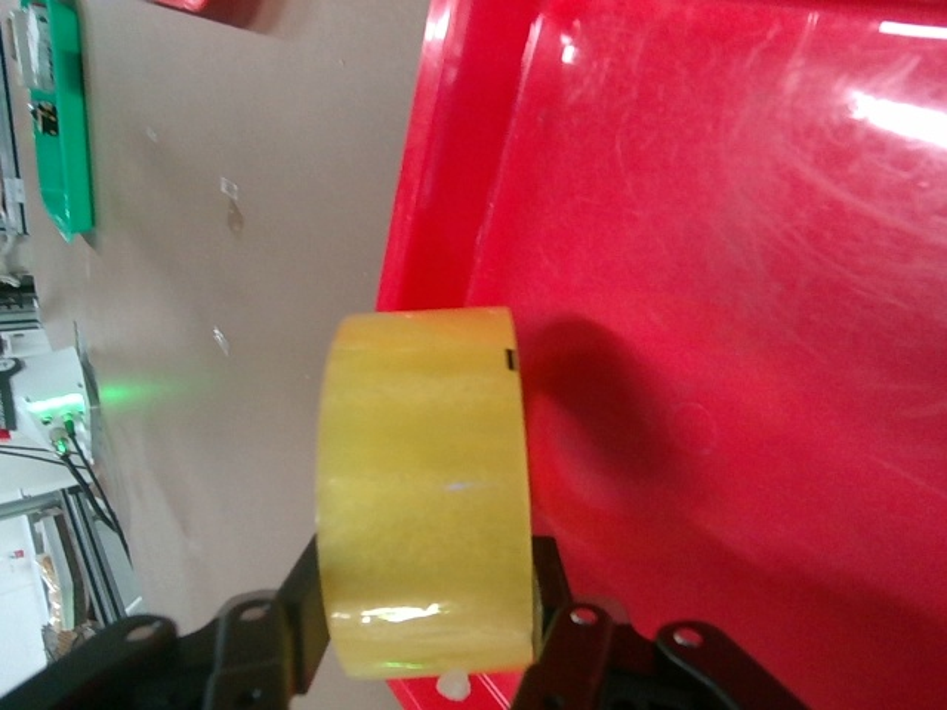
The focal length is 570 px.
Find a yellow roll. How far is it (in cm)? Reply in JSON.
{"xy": [422, 484], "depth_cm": 12.8}
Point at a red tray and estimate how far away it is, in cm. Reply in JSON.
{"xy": [696, 188], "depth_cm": 16.6}
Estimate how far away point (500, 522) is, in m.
0.126
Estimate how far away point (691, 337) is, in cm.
17.3
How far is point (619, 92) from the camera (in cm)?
17.9
